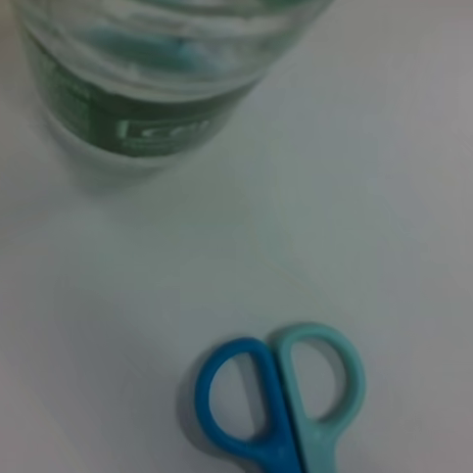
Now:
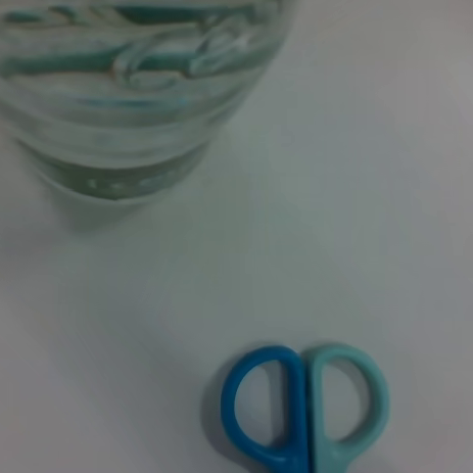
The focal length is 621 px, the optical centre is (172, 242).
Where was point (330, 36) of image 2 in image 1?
[356, 15]
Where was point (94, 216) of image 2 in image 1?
[107, 179]
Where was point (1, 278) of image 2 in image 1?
[7, 236]
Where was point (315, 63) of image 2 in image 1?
[340, 42]
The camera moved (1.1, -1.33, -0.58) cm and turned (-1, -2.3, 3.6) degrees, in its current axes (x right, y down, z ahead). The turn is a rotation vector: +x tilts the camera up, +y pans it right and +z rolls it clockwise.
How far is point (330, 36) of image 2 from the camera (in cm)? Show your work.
In image 1: (356, 15)
Lens distortion: small
With the camera's turn undone = (356, 15) rotated by (1, 2.3, -3.6) degrees = (369, -12)
Parallax in y = -12 - 36 = -48 px
Pixels from centre = -12 - 242 = -254 px
Depth = (focal length · move down - pixels from centre · move ahead) / parallax = (621 · (-1.33) - (-254) · (-0.58)) / (-48) = (-825.93 - 147.32) / (-48) = -973.25 / (-48) = 20.3 cm
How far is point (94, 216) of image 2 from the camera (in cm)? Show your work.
In image 1: (107, 179)
Lens distortion: small
With the camera's turn undone = (107, 179) rotated by (1, 2.3, -3.6) degrees = (128, 172)
Parallax in y = 172 - 216 = -44 px
Pixels from centre = 172 - 242 = -70 px
Depth = (focal length · move down - pixels from centre · move ahead) / parallax = (621 · (-1.33) - (-70) · (-0.58)) / (-44) = (-825.93 - 40.6) / (-44) = -866.53 / (-44) = 19.7 cm
